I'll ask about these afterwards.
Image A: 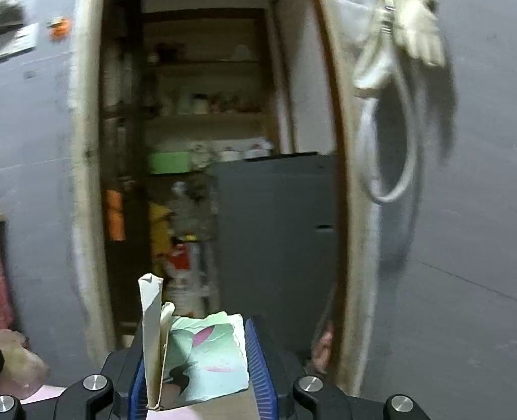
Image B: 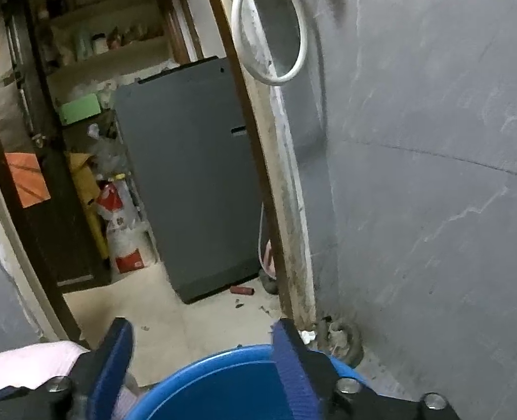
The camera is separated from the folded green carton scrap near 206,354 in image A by 0.110m.
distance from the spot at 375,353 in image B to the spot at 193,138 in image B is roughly 0.883m
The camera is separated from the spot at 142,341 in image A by 0.085m.
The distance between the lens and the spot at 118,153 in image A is 1.449m.
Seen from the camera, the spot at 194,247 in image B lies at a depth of 1.119m.
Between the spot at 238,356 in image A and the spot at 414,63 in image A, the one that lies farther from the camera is the spot at 414,63 in image A.
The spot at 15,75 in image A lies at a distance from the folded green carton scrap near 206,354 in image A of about 0.893m.
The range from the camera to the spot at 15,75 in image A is 0.591m.
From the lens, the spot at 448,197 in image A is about 0.615m away.
